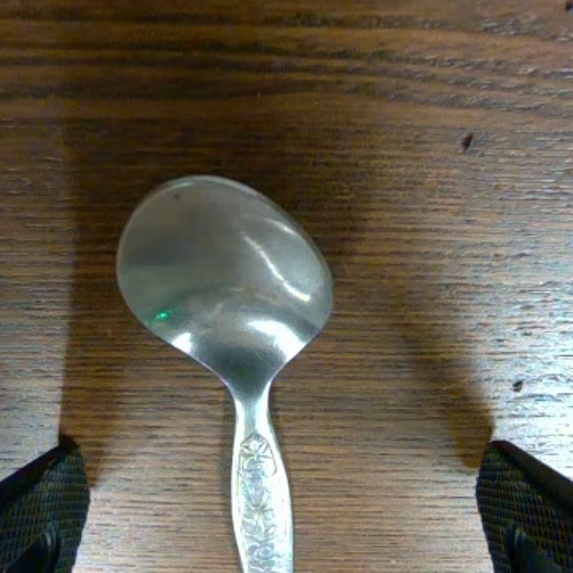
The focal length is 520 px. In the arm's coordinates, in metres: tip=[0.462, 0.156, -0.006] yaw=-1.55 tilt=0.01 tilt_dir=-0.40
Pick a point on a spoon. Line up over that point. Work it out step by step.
Spoon: pixel (223, 272)
Where the gripper would land: (281, 466)
Offset right in the image ≈ -0.008 m
Offset up in the image ≈ 0.042 m
Image right, in the arm's axes = (cos(yaw), sin(yaw)) = (cos(-1.55), sin(-1.55)) = (0.021, -1.000)
Image up, in the arm's axes = (-sin(yaw), cos(yaw)) = (1.000, 0.021)
Move = offset right · image right + offset up · image up = -0.008 · (0.021, -1.000) + 0.042 · (1.000, 0.021) = (0.042, 0.009) m
Goal = tip + move = (0.462, 0.156) + (0.042, 0.009) = (0.504, 0.165) m
Length of the move = √(0.042² + 0.009²) = 0.043 m
Lined up before the move (within 0.02 m)? 0.043 ≥ 0.02, so no
